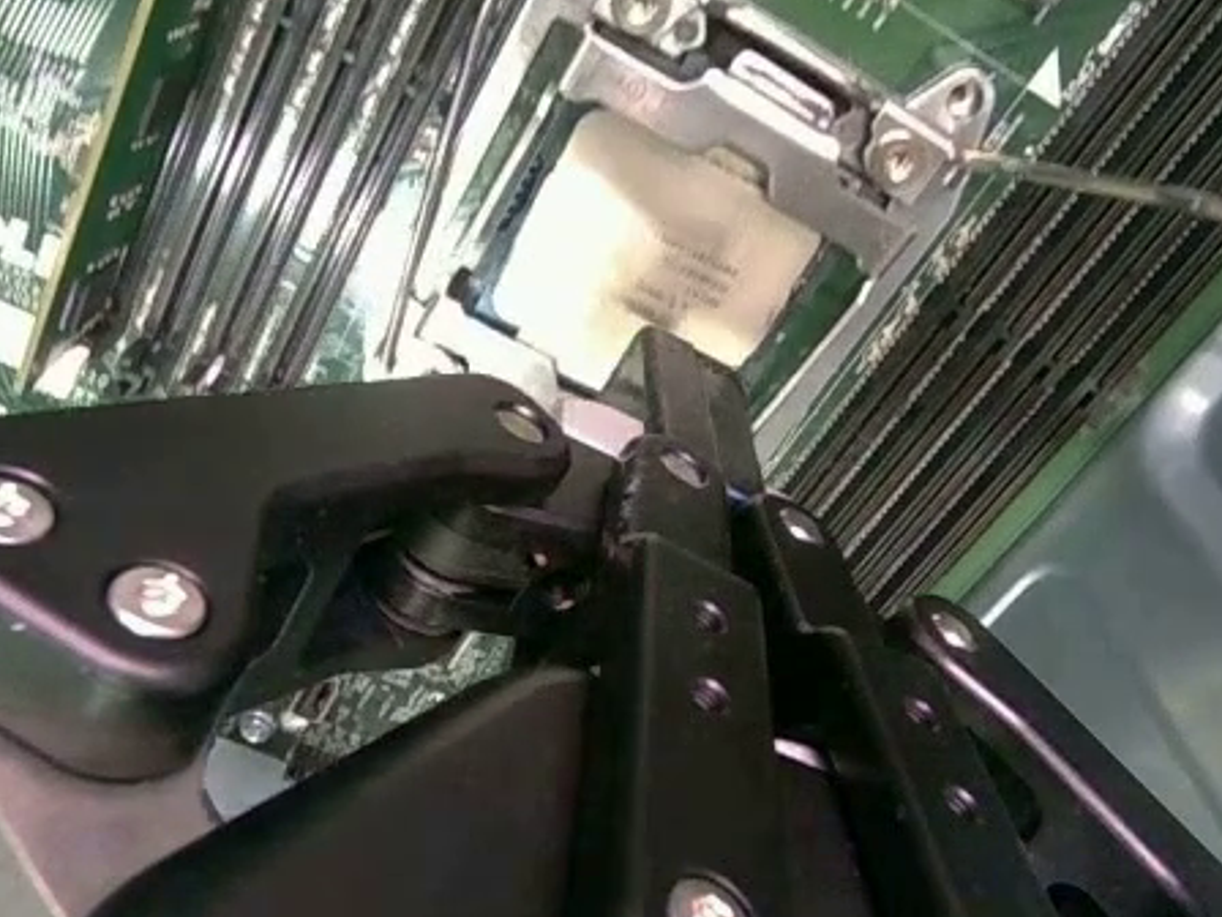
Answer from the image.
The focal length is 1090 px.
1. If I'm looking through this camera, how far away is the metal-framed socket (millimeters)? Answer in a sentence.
I'd estimate 161 mm.
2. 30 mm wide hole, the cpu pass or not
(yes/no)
no
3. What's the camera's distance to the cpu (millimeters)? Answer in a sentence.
It's about 175 mm away.
